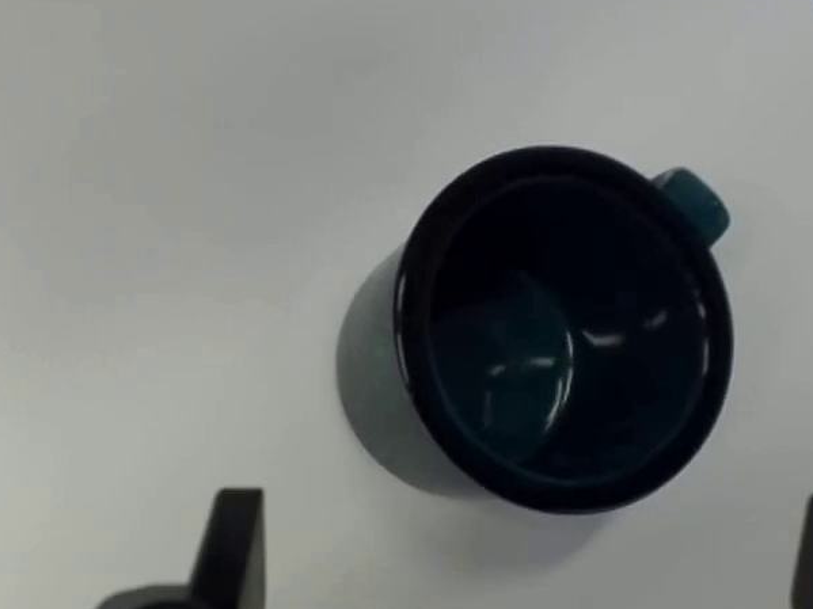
Any idea how wide the dark teal mug is? Round it. Don't use digits.
thirteen centimetres
